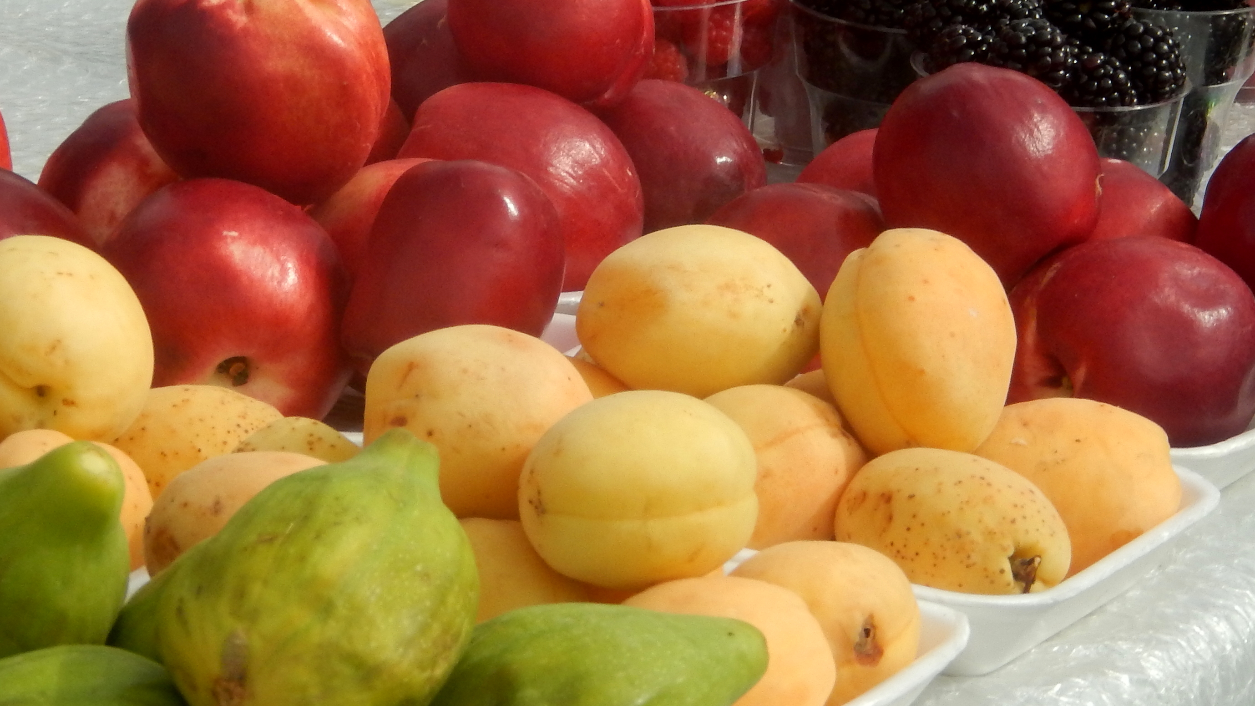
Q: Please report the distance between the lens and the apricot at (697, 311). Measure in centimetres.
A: The depth is 73.5 centimetres.
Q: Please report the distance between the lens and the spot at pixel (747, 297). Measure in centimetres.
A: The depth is 73.9 centimetres.
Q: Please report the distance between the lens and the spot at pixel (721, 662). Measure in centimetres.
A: The depth is 59.7 centimetres.
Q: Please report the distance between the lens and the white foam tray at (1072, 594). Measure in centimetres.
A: The depth is 69.3 centimetres.
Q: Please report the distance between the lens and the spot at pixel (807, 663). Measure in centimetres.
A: The depth is 64.0 centimetres.
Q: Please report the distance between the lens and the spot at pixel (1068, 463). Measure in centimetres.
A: The depth is 72.0 centimetres.
